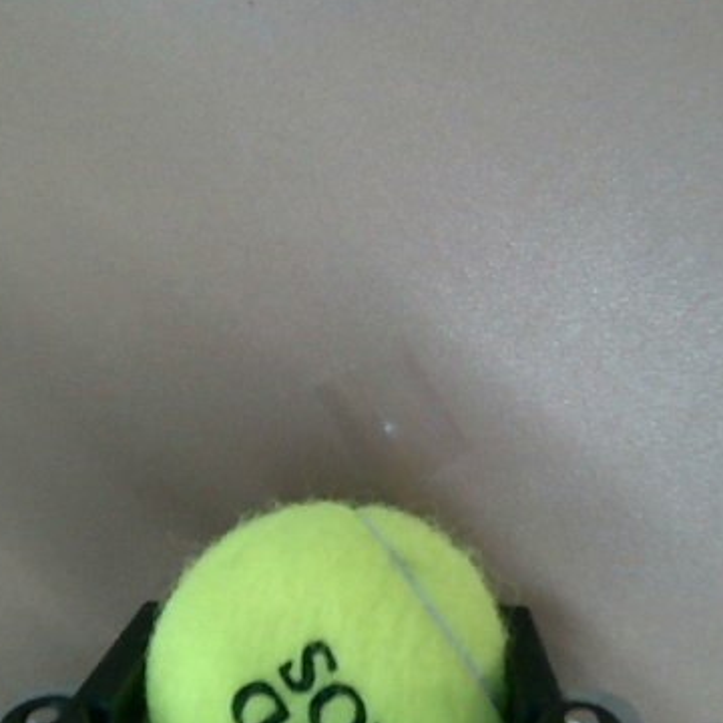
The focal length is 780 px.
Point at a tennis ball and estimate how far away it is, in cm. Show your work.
Location: (328, 647)
Edges: (147, 670), (501, 670)
Size in pixels = 501 - 147 = 354 px
Physical size ≈ 5.5 cm
Depth = focal length · physical size / size in pixels = 780 · 5.5 / 354 = 12.1 cm
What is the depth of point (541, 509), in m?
0.173
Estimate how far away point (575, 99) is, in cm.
17.6
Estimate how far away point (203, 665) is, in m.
0.114
